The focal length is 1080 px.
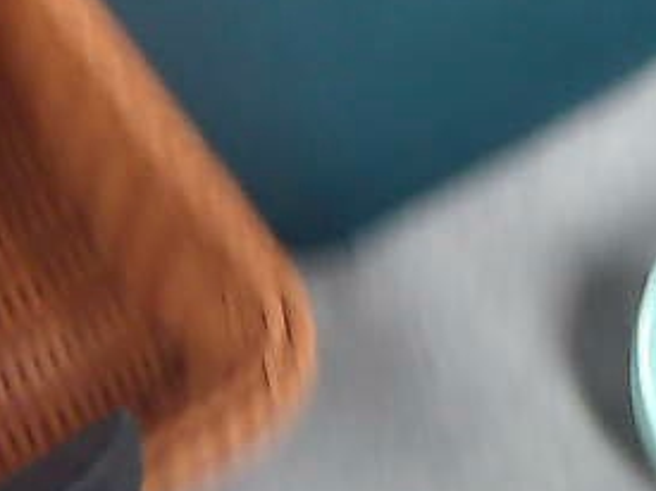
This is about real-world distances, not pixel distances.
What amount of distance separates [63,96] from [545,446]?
0.648 ft

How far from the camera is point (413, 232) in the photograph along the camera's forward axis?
39.4 centimetres

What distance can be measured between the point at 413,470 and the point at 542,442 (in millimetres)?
46

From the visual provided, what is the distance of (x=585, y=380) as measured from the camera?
1.238ft

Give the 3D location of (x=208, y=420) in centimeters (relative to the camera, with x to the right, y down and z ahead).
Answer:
(-3.2, 4.7, 30.2)

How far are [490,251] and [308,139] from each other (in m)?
0.08

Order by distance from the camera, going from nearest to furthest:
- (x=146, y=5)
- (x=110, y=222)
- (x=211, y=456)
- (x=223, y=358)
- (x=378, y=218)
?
1. (x=211, y=456)
2. (x=223, y=358)
3. (x=110, y=222)
4. (x=378, y=218)
5. (x=146, y=5)

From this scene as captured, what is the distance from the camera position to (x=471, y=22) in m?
0.42

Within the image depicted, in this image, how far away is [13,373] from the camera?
356mm

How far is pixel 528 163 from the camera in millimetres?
407

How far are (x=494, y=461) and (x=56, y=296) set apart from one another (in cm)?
15.4

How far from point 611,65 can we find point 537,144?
4.8cm

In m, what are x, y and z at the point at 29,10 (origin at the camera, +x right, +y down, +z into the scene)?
(-0.095, -0.076, 0.358)

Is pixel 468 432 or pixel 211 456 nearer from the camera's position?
pixel 211 456

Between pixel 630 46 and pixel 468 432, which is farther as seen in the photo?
pixel 630 46

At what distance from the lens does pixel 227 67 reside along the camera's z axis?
41.0cm

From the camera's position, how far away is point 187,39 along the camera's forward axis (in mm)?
413

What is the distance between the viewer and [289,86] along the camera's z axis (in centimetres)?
40.9

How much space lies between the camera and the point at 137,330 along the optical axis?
36.4 cm

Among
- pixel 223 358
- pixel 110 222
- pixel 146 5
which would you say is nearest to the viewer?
pixel 223 358

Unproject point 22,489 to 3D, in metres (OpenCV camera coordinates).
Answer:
(-0.028, 0.023, 0.107)

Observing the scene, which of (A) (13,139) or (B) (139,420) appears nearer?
(B) (139,420)
